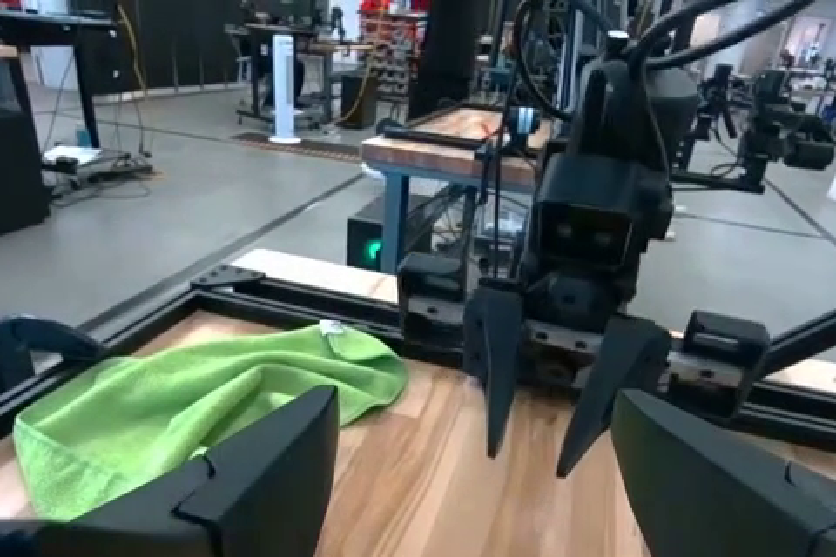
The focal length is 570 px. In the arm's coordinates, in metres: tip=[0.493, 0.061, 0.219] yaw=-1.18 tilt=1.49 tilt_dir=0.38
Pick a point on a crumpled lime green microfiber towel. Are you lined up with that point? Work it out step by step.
Crumpled lime green microfiber towel: pixel (197, 409)
Going straight down, the gripper lands: below the picture
Error right in the picture ≈ -0.169 m
Error up in the picture ≈ 0.250 m
Picture right, in the arm's axes = (cos(yaw), sin(yaw)) = (cos(-1.18), sin(-1.18)) = (0.381, -0.925)
Picture up, in the arm's axes = (-sin(yaw), cos(yaw)) = (0.925, 0.381)
Move = error right × picture right + error up × picture up = -0.169 × (0.381, -0.925) + 0.250 × (0.925, 0.381) = (0.167, 0.252) m
Goal = tip + move = (0.493, 0.061) + (0.167, 0.252) = (0.660, 0.313) m
Distance to move = √(0.167² + 0.252²) = 0.302 m
Lined up (within 0.02 m)? 0.302 ≥ 0.02, so no
